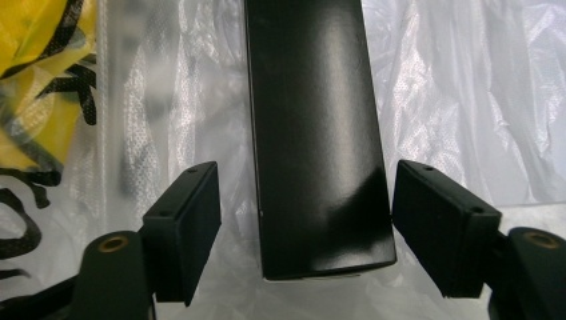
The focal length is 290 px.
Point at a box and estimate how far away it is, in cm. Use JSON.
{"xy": [314, 134], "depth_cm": 10.4}
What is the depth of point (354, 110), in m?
0.107
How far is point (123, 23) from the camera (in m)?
0.116
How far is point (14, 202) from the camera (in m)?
0.091
